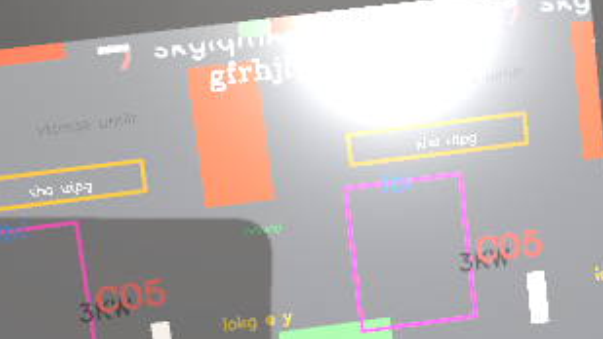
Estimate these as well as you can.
**For this image, is pixel (153, 43) less than 80 mm away from the camera? True or false?**
false

**Can you measure pixel (153, 43) to pixel (559, 244) (millimetres)? Roughly is fine.**
89 mm

**Guess how far pixel (129, 76) is from the lens. In millimetres, please. Roughly is fine.**
152 mm

